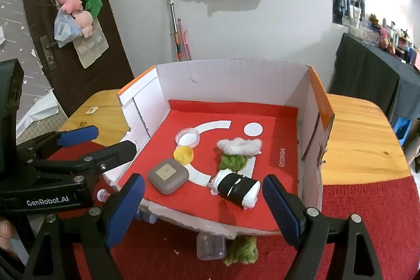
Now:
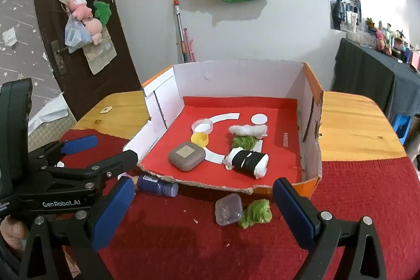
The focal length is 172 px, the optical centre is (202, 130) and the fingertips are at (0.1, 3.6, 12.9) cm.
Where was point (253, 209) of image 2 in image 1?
[238, 249]
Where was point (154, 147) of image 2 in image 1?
[135, 160]
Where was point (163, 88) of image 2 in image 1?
[143, 92]
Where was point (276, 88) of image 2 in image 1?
[275, 94]
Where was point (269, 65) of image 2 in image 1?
[267, 66]
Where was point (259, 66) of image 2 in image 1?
[255, 67]
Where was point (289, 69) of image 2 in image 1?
[291, 73]
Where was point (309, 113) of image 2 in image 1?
[312, 129]
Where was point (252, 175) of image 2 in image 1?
[240, 204]
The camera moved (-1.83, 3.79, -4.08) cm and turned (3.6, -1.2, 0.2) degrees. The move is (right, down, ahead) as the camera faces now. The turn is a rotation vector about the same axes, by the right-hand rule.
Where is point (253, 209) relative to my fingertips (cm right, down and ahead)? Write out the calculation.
In image 1: (238, 249)
Lens distortion: too large to triangulate
Depth by eye ≈ 16.5 cm
Right of the camera ≈ 5.6 cm
Down from the camera ≈ 8.6 cm
Offset = (right, down, depth) - fingertips = (5.6, 8.6, 16.5) - (0.1, 3.6, 12.9) = (5.5, 5.0, 3.6) cm
If I closed now, would that point be between the fingertips? no
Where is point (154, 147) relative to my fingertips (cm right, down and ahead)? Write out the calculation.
In image 1: (135, 160)
Lens distortion: too large to triangulate
Depth by eye ≈ 31.2 cm
Right of the camera ≈ -8.9 cm
Down from the camera ≈ 3.2 cm
Offset = (right, down, depth) - fingertips = (-8.9, 3.2, 31.2) - (0.1, 3.6, 12.9) = (-9.0, -0.4, 18.3) cm
If I closed now, would that point be between the fingertips? no
